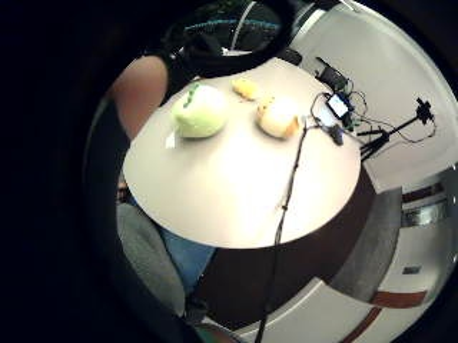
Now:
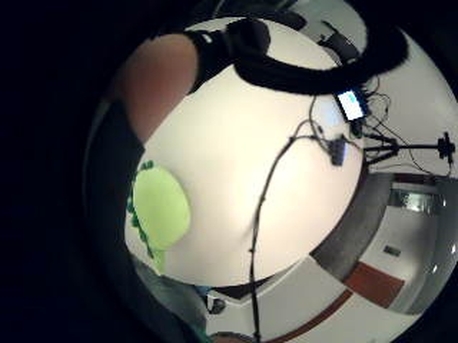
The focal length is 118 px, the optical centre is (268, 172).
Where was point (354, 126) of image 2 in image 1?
[344, 121]
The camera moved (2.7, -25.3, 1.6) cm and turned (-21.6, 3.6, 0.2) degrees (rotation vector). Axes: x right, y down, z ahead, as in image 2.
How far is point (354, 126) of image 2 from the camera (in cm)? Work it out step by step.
Same point in image 1: (344, 121)
Lens distortion: too large to triangulate
Depth ≈ 34.7 cm
